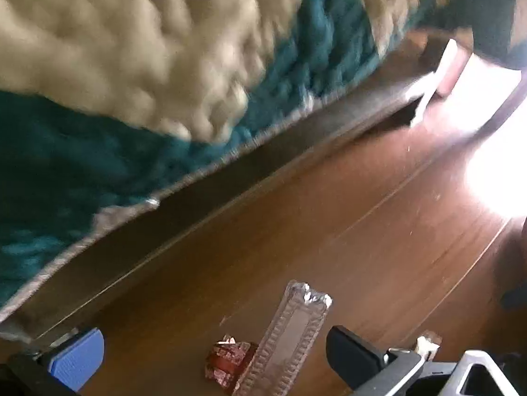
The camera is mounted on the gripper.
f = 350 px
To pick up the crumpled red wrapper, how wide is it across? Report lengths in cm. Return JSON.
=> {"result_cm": 3.8}
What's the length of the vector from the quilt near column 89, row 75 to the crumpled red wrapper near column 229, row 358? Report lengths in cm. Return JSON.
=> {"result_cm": 29.6}
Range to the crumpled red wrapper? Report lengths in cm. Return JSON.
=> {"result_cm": 33.7}
